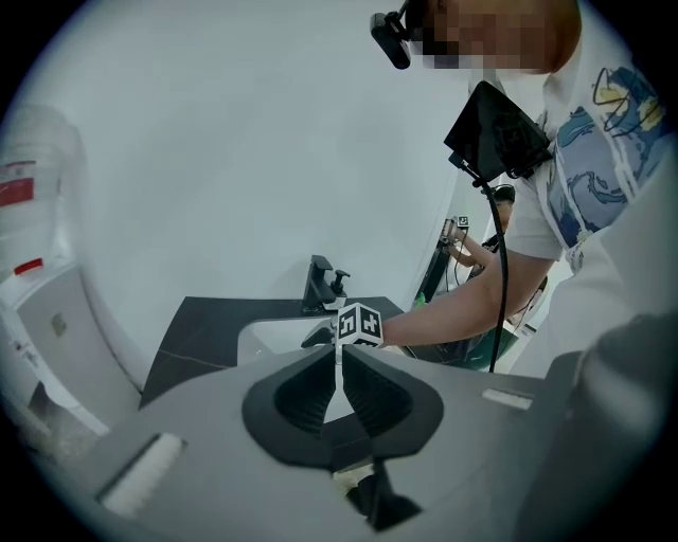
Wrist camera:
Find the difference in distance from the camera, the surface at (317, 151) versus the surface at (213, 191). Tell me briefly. The surface at (317, 151) is farther by 7.7 cm.
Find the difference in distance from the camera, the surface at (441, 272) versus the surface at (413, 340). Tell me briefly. The surface at (441, 272) is farther by 123.5 cm.
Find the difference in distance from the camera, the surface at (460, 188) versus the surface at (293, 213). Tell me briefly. The surface at (460, 188) is farther by 65.3 cm.
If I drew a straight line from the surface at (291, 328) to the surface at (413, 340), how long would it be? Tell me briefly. Around 35.1 cm, point to point.
